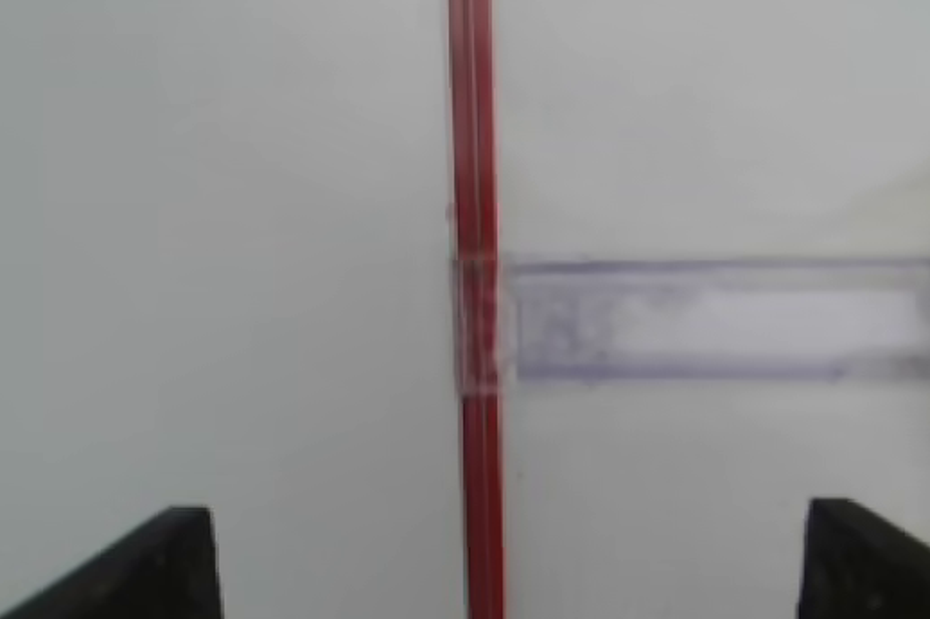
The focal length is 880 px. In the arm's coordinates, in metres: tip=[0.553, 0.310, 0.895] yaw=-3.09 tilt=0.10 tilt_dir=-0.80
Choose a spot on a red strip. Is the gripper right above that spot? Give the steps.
Red strip: at (473, 49)
Spot straight below the gripper: (535, 332)
Gap right in the picture ~ -0.016 m
Gap up in the picture ~ 0.073 m
Picture right, in the arm's axes = (cos(yaw), sin(yaw)) = (cos(-3.09), sin(-3.09)) = (-0.999, -0.052)
Picture up, in the arm's axes = (-sin(yaw), cos(yaw)) = (0.052, -0.999)
Move = gap right * picture right + gap up * picture up = -0.016 * (-0.999, -0.052) + 0.073 * (0.052, -0.999) = (0.020, -0.072) m
New position = tip + move = (0.553, 0.310) + (0.020, -0.072) = (0.573, 0.238) m
Length of the move = sqrt(0.020**2 + (-0.072)**2) = 0.075 m
Lined up (within 0.02 m)? 0.075 >= 0.02, so no
